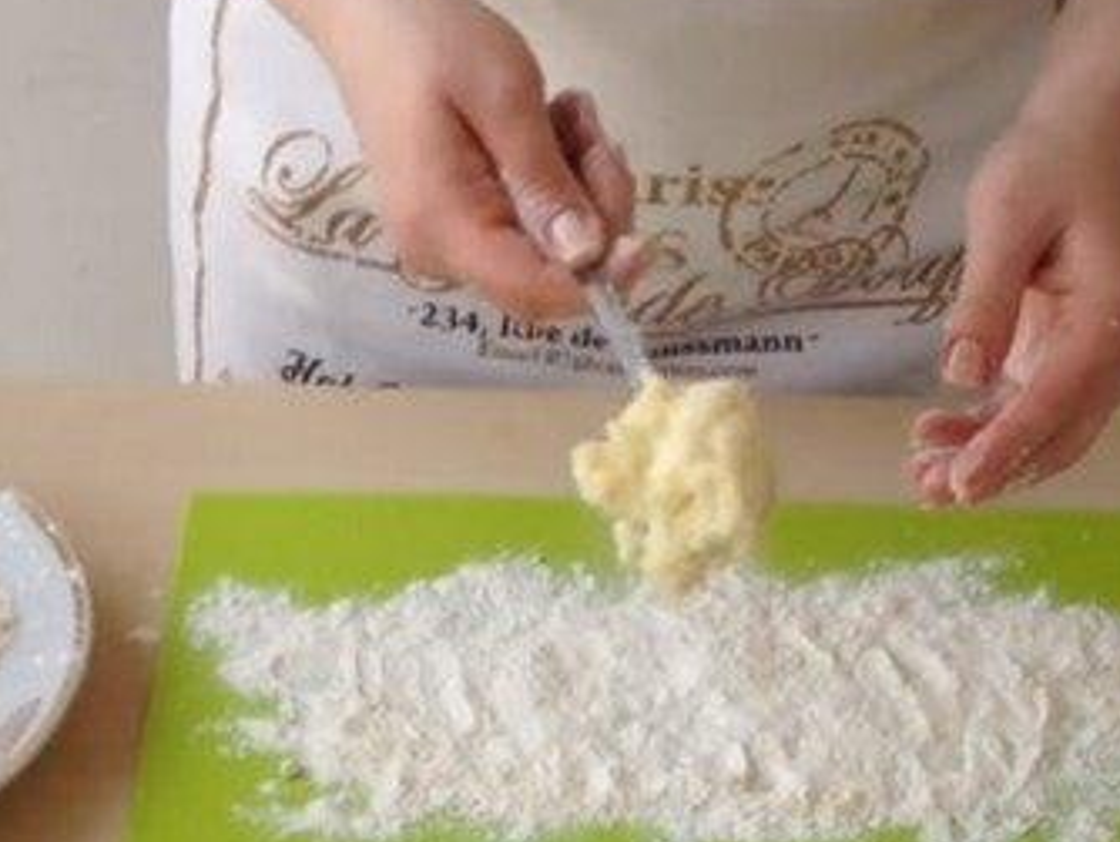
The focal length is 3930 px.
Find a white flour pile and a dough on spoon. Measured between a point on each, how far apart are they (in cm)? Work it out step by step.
White flour pile: at (712, 712), depth ≈ 122.0 cm
Dough on spoon: at (682, 481), depth ≈ 120.6 cm
Offset across the image ≈ 7.2 cm
Depth offset = 122.0 - 120.6 = 1.4 cm
Straight-line distance = √(offset across the image² + depth offset²) = √(7.2² + 1.4²) = 7.3 cm
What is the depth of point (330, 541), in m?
1.291
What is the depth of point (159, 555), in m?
1.280
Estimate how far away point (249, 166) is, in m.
1.443
